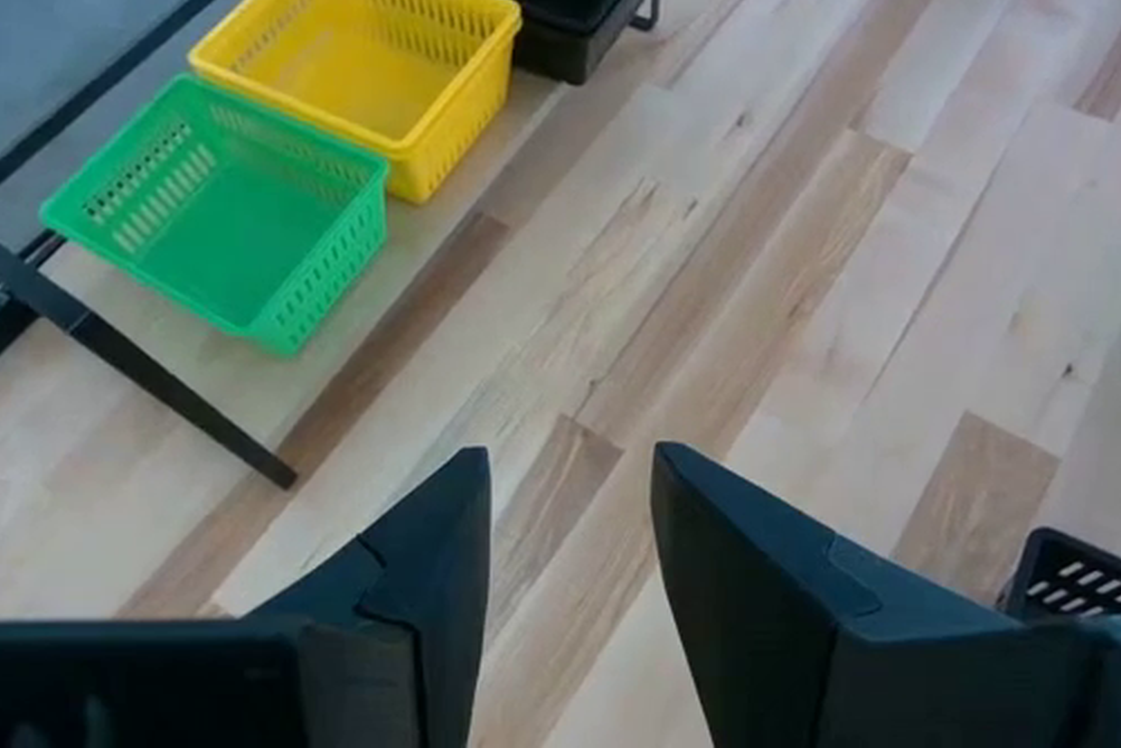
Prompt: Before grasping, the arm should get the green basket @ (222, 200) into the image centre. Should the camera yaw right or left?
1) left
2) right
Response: 1)

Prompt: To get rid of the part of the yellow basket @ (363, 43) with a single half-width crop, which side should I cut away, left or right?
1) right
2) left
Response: 2)

